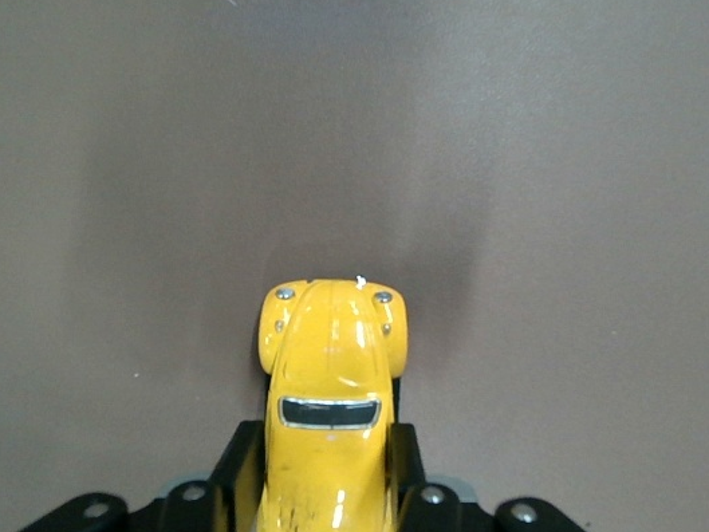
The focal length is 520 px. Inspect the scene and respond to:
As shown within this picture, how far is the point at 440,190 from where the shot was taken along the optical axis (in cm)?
18.0

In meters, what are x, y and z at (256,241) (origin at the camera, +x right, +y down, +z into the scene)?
(-0.034, -0.008, 0.181)

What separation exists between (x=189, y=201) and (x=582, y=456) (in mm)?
165

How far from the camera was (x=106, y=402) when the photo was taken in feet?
0.60

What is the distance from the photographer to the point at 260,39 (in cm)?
17.9

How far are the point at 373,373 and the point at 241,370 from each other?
0.182 feet

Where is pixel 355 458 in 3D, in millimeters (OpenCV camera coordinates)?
(0, 53, 143)

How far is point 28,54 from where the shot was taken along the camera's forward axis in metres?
0.18

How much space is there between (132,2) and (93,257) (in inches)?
3.54

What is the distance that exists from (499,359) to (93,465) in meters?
0.15

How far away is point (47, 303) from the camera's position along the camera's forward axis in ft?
0.60

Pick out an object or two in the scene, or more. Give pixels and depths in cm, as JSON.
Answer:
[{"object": "yellow beetle car", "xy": [329, 409], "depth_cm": 14.5}]

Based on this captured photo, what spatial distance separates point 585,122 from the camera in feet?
0.58

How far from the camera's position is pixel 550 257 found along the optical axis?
180mm

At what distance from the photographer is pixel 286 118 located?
0.18 m
